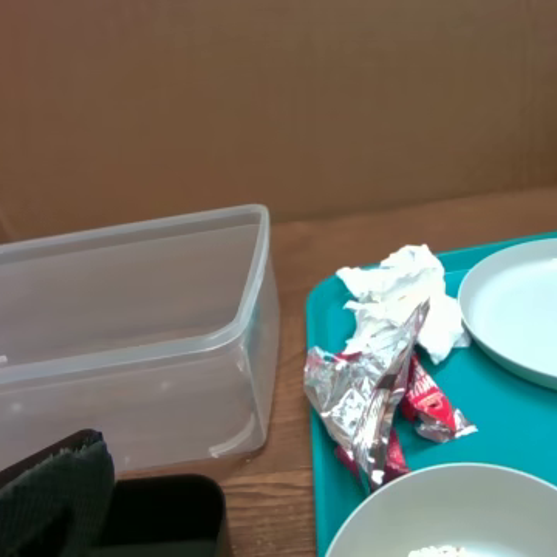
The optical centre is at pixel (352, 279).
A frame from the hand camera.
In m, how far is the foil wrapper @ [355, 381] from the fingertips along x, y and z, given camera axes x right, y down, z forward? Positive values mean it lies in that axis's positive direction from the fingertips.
(0.003, 0.024, 0.194)
